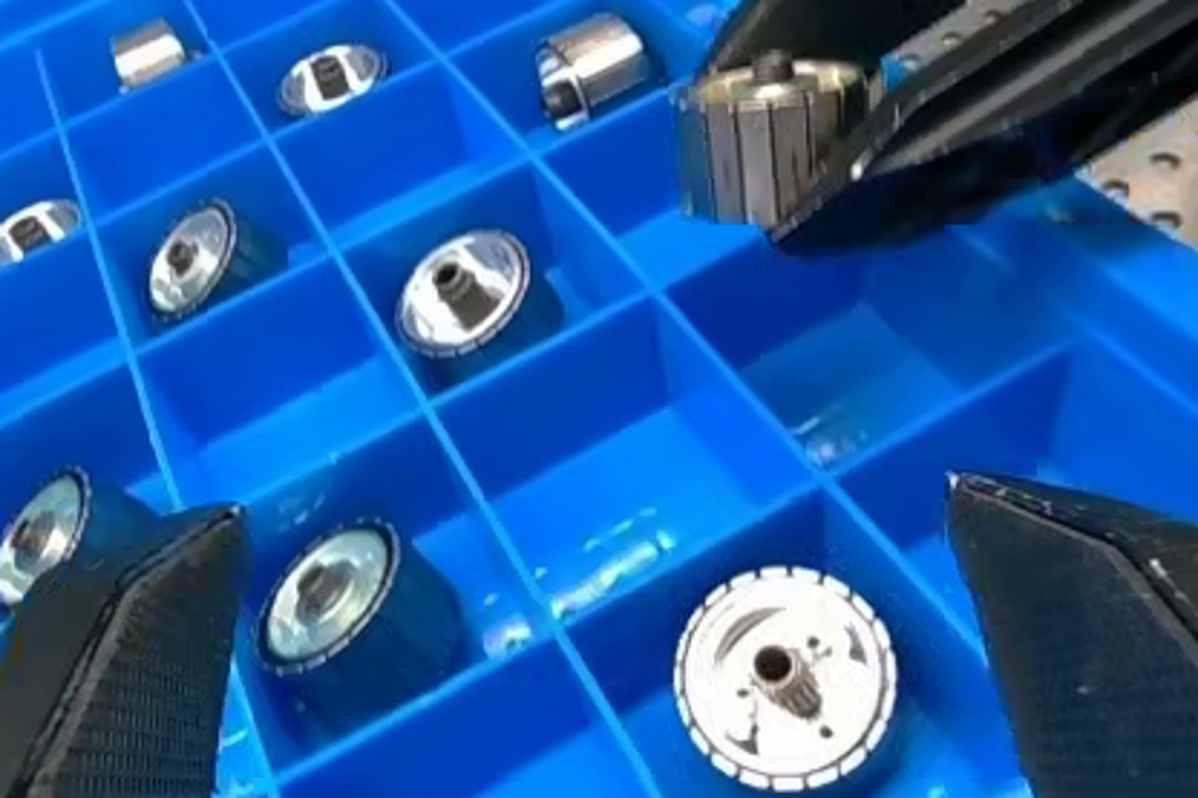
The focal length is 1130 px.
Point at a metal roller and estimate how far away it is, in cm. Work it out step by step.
Location: (755, 131)
Edge pixels: (758, 225), (784, 57)
Size in pixels = √((784 - 758)² + (225 - 57)²) = 170 px
Real size ≈ 3.1 cm
Distance from the camera = focal length · real size / size in pixels = 1130 · 3.1 / 170 = 20.6 cm
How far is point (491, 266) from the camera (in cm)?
26.6
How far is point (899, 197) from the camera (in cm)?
19.1
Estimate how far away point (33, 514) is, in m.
0.236
